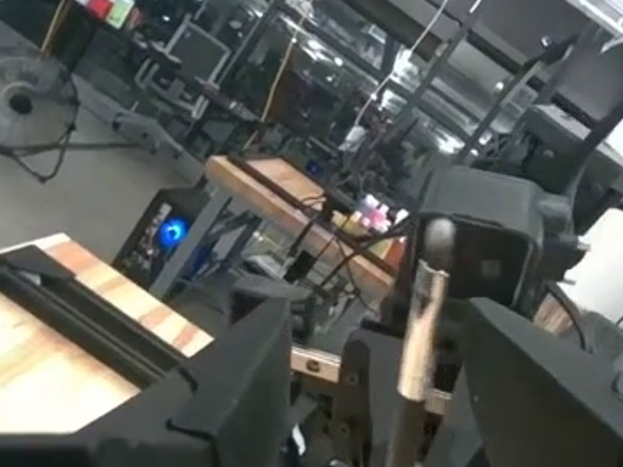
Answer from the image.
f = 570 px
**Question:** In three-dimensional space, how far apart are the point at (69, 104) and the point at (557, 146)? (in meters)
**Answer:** 3.21

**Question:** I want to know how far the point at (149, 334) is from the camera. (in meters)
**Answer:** 0.64

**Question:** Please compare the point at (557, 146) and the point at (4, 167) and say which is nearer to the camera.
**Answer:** point at (557, 146)

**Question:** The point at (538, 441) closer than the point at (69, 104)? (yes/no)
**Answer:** Yes

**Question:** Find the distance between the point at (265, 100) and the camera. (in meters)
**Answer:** 4.45

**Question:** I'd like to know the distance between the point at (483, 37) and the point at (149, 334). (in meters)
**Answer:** 4.35

